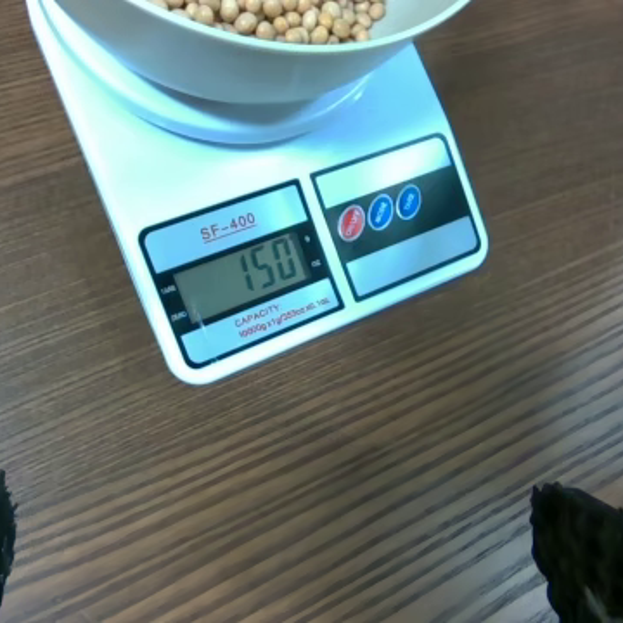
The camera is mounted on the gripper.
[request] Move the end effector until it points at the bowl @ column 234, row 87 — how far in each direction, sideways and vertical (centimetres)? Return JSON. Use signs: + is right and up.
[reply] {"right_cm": -1.5, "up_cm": 5.9}
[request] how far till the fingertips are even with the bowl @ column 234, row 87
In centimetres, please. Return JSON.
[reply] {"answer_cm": 10.9}
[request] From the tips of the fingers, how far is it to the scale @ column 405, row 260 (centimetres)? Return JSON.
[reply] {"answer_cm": 16.2}
